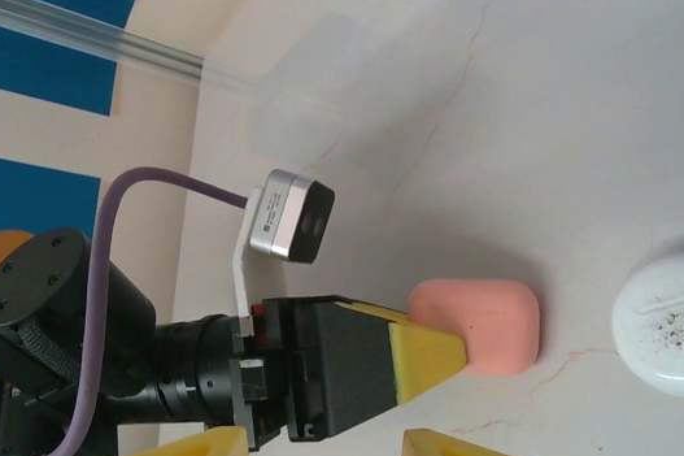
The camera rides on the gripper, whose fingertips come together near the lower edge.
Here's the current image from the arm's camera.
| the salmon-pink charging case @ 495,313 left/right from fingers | Right by 0.076m. |
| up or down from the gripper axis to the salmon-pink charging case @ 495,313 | Down. |
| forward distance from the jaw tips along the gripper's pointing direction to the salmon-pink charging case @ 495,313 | 0.125m. |
